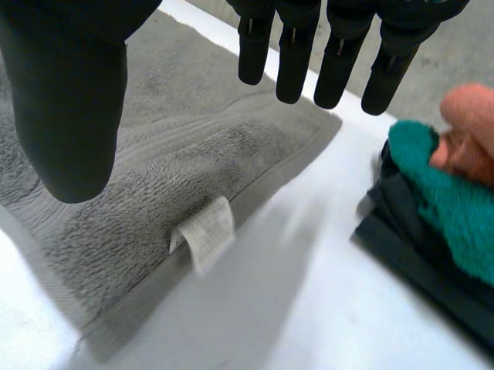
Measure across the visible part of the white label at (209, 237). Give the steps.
Physical span ≈ 3.2 cm
Edges: (189, 218), (225, 251)
Apparent span = sqrt((225 - 189)^2 + (251 - 218)^2) = 49 px
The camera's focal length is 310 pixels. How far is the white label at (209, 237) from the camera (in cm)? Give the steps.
Depth = focal length * physical span / apparent span = 310 * 3.2 / 49 = 20.2 cm
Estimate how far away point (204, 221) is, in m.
0.199
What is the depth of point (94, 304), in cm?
14.6
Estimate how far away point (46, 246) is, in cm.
15.8
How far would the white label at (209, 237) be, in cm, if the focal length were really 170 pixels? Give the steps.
Depth = focal length * physical span / apparent span = 170 * 3.2 / 49 = 11.1 cm
